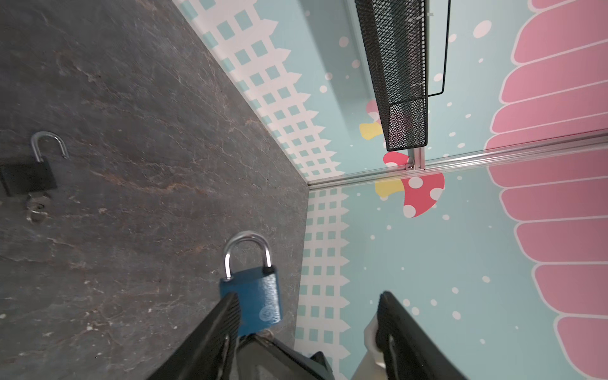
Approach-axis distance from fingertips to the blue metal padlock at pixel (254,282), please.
Around 3.3 cm
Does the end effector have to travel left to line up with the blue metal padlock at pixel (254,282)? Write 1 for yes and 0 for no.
1
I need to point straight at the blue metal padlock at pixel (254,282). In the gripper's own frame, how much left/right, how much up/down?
Left 3.3 cm; down 2.5 cm
